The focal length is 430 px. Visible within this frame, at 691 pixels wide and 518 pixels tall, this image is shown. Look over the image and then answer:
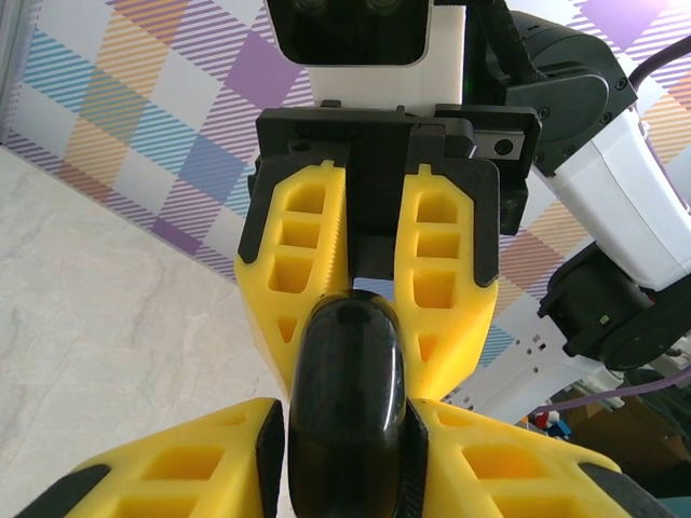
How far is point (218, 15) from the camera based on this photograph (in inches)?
23.20

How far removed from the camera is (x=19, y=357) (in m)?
0.429

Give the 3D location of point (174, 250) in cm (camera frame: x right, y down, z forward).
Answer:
(-26.7, -1.5, 68.4)

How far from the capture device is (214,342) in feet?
1.950

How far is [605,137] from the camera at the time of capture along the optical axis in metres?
0.236

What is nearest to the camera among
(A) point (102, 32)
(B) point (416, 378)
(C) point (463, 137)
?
(B) point (416, 378)

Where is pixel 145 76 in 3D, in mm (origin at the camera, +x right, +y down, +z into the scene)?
(-294, -279, 636)

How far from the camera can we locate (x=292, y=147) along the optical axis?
139 millimetres

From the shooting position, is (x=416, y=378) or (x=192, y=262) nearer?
(x=416, y=378)

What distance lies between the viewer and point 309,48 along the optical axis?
0.400 ft

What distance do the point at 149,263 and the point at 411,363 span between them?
614mm

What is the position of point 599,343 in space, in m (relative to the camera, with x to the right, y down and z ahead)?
(0.223, 0.071, 0.360)

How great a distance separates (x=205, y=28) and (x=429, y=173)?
0.607 meters

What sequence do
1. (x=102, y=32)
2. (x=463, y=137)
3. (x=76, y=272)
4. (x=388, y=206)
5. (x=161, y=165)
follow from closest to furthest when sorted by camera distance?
(x=463, y=137) → (x=388, y=206) → (x=76, y=272) → (x=102, y=32) → (x=161, y=165)

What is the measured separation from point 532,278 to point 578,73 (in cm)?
62.2

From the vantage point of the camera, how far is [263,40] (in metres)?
0.600

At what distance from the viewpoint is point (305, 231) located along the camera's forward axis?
0.118 m

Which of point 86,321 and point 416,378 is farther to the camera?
point 86,321

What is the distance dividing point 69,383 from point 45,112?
0.475 metres

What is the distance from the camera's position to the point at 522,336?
0.428 metres

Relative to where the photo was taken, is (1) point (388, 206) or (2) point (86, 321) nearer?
(1) point (388, 206)

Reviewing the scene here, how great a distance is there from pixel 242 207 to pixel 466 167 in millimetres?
644

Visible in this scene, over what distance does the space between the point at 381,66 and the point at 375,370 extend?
0.091 m
